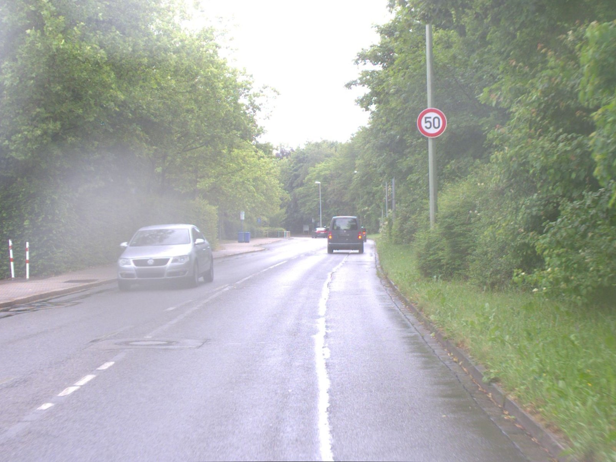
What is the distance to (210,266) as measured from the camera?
30.0m

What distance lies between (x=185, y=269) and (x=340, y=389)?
18.3 meters

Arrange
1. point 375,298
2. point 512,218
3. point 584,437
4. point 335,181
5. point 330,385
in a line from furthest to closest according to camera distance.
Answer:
point 335,181, point 375,298, point 512,218, point 330,385, point 584,437

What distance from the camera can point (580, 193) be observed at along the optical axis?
14622 millimetres

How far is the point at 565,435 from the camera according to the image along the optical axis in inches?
338

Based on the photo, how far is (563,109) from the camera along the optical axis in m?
13.3

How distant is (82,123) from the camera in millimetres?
39414

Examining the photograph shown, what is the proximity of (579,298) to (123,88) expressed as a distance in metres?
23.3

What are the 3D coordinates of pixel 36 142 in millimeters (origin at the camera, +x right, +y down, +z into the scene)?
(-7719, -2495, 37474)

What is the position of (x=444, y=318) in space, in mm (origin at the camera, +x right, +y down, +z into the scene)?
(1697, 1088, 16416)

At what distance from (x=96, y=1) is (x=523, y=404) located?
29.6 m

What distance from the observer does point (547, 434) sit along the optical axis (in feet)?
29.4

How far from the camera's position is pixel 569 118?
523 inches

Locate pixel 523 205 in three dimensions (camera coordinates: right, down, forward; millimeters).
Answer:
(2963, -354, 18207)

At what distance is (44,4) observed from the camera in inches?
1426

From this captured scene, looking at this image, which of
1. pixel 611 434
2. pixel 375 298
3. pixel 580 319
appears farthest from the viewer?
pixel 375 298

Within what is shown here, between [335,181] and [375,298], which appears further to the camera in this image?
[335,181]

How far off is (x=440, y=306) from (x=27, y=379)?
801 centimetres

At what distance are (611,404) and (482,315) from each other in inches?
317

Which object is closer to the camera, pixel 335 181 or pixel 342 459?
pixel 342 459

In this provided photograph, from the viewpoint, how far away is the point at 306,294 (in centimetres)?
2597

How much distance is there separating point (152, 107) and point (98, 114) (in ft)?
9.25

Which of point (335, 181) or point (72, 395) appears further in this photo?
point (335, 181)
